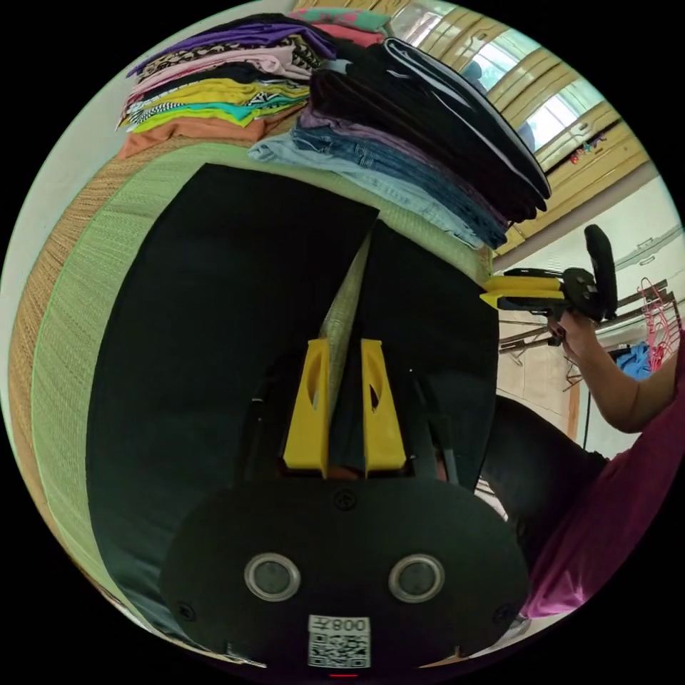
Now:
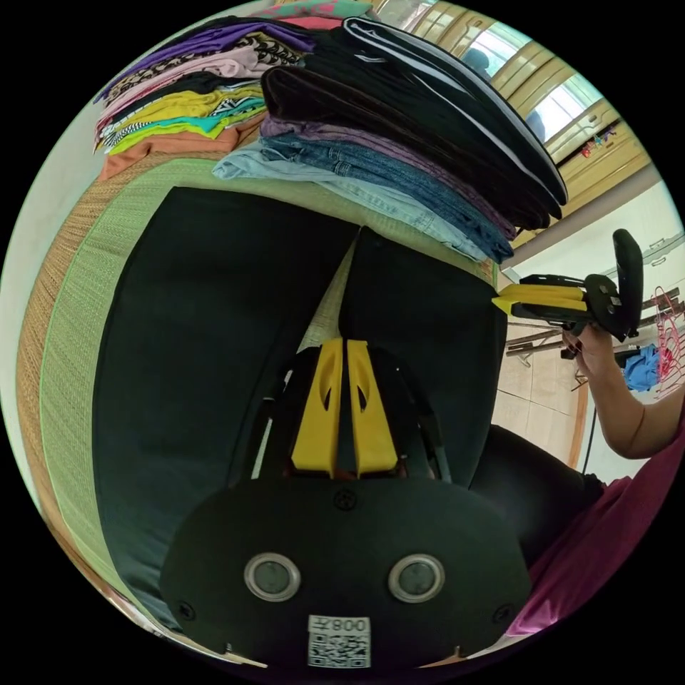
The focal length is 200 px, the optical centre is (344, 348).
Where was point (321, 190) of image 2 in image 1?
[342, 179]
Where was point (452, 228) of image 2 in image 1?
[455, 218]
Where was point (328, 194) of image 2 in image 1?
[348, 183]
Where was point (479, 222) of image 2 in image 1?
[477, 213]
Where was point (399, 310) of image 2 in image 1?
[415, 280]
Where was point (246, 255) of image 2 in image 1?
[280, 223]
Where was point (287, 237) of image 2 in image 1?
[317, 213]
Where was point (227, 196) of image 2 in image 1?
[259, 176]
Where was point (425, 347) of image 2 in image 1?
[438, 313]
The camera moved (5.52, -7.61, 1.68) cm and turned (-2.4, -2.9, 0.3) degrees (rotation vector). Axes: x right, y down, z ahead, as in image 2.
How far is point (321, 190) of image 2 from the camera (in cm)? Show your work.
Same point in image 1: (342, 179)
Lens distortion: too large to triangulate
Estimated depth ≈ 30.9 cm
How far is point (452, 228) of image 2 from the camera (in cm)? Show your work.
Same point in image 1: (455, 218)
Lens distortion: too large to triangulate
Estimated depth ≈ 31.0 cm
